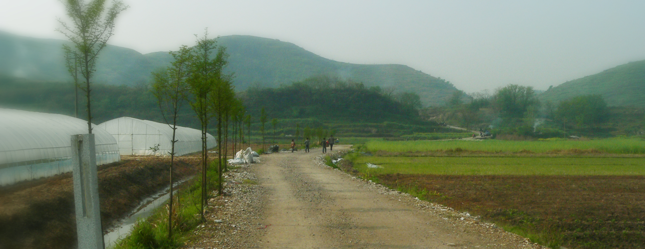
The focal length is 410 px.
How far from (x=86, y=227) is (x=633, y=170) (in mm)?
30956

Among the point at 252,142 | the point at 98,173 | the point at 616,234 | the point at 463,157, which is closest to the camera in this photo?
the point at 616,234

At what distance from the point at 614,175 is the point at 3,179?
2863 centimetres

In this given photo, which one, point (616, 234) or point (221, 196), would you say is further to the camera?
point (221, 196)

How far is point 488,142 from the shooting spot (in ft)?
193

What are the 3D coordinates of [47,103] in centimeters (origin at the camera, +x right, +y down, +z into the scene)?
(-1042, -81, 1562)

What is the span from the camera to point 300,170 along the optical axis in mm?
23156

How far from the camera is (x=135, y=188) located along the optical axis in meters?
18.6

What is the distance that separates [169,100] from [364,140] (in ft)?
224

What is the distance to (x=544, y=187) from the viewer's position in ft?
58.7

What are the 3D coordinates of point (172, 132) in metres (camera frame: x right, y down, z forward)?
(-15.14, 0.79, 41.66)

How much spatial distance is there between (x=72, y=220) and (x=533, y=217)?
44.0ft

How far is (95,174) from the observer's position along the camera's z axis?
5.13 meters

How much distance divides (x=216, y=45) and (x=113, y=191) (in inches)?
305

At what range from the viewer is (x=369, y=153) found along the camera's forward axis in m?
45.8

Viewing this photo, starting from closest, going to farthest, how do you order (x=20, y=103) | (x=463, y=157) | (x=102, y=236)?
(x=102, y=236), (x=20, y=103), (x=463, y=157)

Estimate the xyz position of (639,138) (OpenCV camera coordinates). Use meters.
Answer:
(57.27, 2.46, 74.69)

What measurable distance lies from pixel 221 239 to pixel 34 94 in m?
5.95

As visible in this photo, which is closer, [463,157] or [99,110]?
[463,157]

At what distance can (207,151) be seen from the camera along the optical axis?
1891 inches

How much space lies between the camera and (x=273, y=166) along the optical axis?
25109 millimetres

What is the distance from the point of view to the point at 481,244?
8109 millimetres
